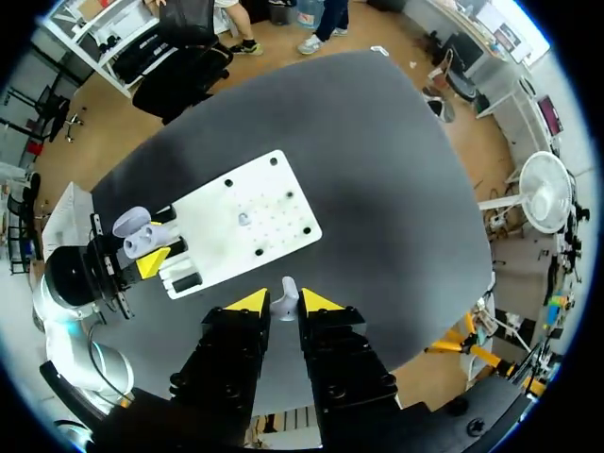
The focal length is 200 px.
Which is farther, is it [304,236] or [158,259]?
[304,236]

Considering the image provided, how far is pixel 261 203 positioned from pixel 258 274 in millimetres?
113

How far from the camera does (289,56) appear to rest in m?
1.15

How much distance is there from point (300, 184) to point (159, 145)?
1.008 feet

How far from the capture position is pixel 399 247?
309 millimetres

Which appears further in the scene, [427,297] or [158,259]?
[427,297]

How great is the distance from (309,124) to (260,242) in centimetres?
22.1

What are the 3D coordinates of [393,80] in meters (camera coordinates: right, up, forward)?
(0.236, 0.323, 0.334)

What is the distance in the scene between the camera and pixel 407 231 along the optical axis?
12.23 inches

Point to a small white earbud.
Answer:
(284, 295)

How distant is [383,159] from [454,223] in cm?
20.6

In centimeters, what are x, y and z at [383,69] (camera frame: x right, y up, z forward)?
(22.1, 36.0, 33.7)

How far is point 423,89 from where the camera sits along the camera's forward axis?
3.642 feet

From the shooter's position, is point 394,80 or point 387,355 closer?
point 387,355

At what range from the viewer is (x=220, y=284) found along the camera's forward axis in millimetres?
309

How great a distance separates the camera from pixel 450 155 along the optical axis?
0.32m

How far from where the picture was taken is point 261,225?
30.9 cm

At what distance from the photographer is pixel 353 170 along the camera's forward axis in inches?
12.56
